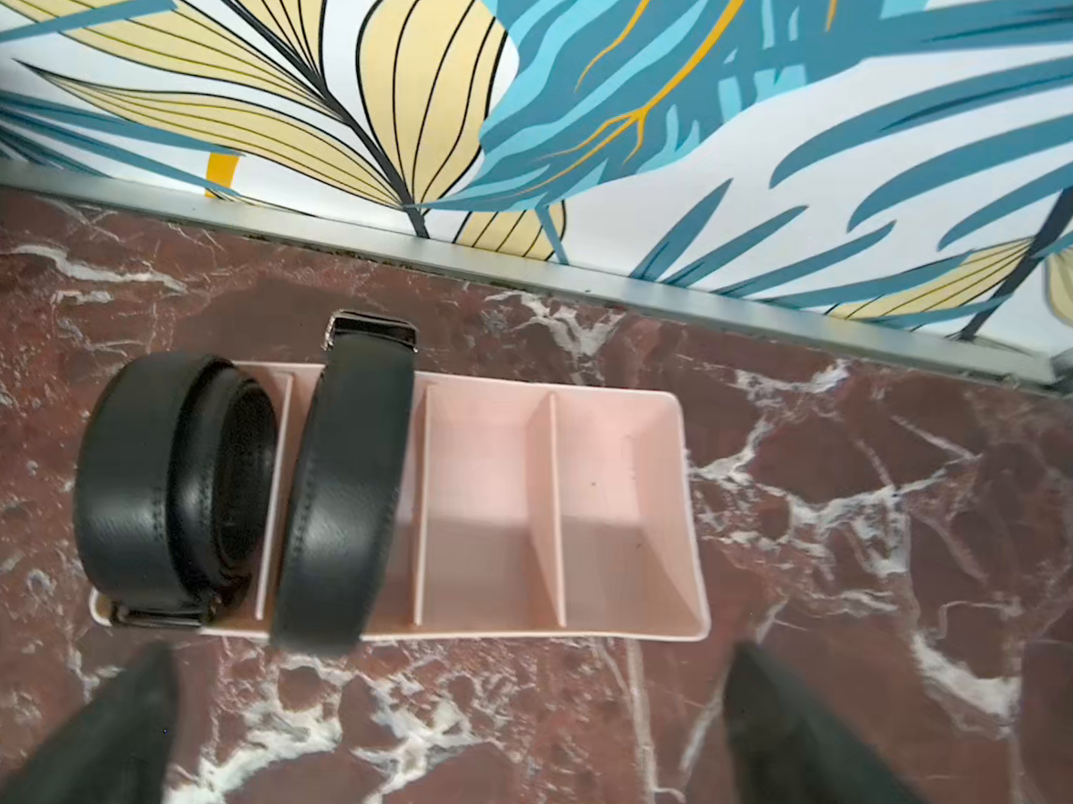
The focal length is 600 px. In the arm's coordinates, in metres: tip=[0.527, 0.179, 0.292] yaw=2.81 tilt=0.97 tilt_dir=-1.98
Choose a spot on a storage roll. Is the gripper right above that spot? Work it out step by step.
Storage roll: pixel (488, 516)
Where the gripper would land: (389, 674)
Offset right in the picture ~ 0.055 m
Offset up in the picture ~ 0.080 m
Picture right, in the arm's axes = (cos(yaw), sin(yaw)) = (cos(2.81), sin(2.81)) = (-0.946, 0.326)
Picture up, in the arm's axes = (-sin(yaw), cos(yaw)) = (-0.326, -0.946)
Move = offset right * picture right + offset up * picture up = 0.055 * (-0.946, 0.326) + 0.080 * (-0.326, -0.946) = (-0.078, -0.058) m
Target = tip + move = (0.527, 0.179) + (-0.078, -0.058) = (0.449, 0.121) m
Distance to move = sqrt((-0.078)**2 + (-0.058)**2) = 0.097 m
Lined up (within 0.02 m)? 0.097 >= 0.02, so no
